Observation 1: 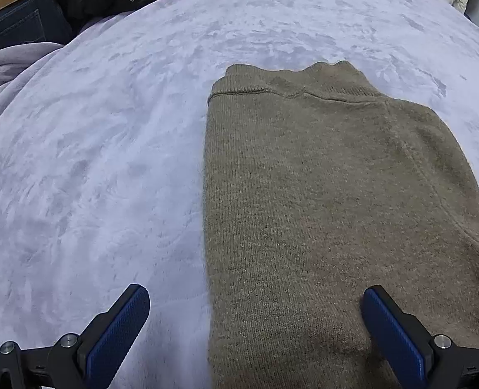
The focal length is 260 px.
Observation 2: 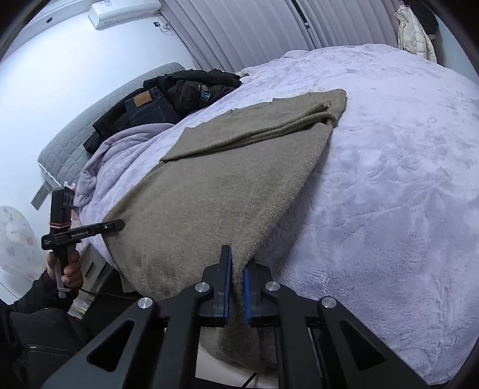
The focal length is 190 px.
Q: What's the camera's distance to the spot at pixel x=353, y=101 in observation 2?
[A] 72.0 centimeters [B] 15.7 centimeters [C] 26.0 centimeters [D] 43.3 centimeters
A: [C] 26.0 centimeters
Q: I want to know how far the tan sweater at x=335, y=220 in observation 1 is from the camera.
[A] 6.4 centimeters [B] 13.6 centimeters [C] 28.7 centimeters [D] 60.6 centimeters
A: [B] 13.6 centimeters
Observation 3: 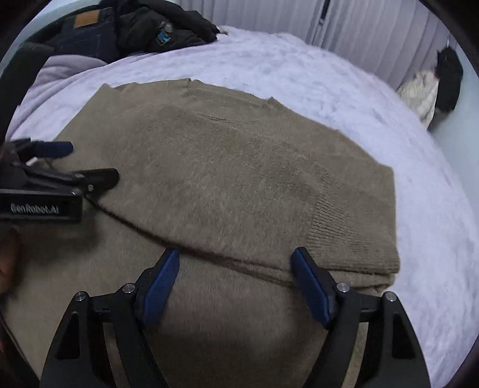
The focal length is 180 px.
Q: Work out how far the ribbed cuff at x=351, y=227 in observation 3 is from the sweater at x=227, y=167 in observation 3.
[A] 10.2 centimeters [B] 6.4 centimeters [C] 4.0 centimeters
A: [A] 10.2 centimeters
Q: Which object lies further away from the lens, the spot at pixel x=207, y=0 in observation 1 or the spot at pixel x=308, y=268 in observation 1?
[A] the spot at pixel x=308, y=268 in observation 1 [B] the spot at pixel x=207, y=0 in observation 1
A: [B] the spot at pixel x=207, y=0 in observation 1
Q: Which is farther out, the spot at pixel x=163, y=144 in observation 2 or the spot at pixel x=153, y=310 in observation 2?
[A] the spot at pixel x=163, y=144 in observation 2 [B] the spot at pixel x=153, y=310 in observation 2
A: [A] the spot at pixel x=163, y=144 in observation 2
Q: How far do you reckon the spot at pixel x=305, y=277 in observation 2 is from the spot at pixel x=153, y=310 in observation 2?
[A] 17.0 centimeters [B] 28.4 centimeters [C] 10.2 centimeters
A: [C] 10.2 centimeters
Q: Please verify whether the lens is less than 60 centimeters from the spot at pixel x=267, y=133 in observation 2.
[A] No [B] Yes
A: [B] Yes
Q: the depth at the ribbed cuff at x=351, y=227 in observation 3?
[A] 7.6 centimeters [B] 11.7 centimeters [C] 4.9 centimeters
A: [B] 11.7 centimeters
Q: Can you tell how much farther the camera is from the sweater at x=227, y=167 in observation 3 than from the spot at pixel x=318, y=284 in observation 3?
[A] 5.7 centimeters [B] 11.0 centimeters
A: [A] 5.7 centimeters
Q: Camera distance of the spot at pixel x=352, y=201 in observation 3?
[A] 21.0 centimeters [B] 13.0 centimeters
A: [B] 13.0 centimeters
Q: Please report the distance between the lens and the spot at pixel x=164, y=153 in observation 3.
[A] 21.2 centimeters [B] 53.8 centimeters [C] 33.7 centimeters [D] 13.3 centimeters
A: [D] 13.3 centimeters
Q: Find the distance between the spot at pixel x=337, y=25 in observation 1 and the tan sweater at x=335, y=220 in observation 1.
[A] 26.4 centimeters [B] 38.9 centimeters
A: [B] 38.9 centimeters
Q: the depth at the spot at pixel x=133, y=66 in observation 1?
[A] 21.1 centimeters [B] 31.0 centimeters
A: [B] 31.0 centimeters
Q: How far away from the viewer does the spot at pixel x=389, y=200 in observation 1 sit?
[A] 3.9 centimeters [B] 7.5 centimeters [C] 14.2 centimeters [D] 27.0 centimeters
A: [C] 14.2 centimeters
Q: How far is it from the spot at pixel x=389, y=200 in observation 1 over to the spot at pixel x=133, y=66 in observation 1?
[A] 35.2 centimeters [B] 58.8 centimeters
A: [A] 35.2 centimeters
